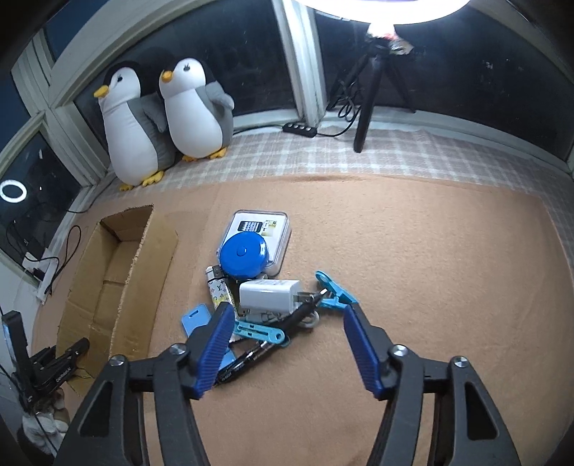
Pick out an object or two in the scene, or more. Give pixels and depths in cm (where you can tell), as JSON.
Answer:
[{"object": "patterned lighter", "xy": [220, 292], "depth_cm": 21.3}, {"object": "clear plastic box", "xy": [276, 233]}, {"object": "black pen", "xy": [251, 358], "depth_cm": 17.8}, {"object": "light blue clip", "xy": [335, 296], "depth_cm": 19.7}, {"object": "blue round case", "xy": [243, 255], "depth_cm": 20.9}, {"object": "white charger", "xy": [269, 298], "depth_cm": 17.8}]

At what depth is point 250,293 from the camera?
18.3 cm

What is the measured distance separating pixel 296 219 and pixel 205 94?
0.27 m

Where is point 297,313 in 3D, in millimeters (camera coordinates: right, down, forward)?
(8, 54, 181)

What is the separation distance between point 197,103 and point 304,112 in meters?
0.20

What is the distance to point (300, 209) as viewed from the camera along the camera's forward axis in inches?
10.85

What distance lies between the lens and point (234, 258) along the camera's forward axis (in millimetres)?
208

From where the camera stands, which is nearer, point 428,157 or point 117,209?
point 428,157

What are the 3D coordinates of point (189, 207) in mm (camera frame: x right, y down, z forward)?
(-155, -65, 322)

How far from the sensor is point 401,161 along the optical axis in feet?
0.97

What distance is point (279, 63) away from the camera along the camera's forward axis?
0.31 metres

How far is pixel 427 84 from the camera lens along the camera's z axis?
0.28m

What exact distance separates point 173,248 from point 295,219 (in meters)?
0.17

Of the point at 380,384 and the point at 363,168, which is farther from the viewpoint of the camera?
the point at 363,168

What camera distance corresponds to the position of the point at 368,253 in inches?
8.93

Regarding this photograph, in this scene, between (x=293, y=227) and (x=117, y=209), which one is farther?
(x=117, y=209)

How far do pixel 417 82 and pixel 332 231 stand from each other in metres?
0.37

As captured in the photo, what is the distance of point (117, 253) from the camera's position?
0.30 meters
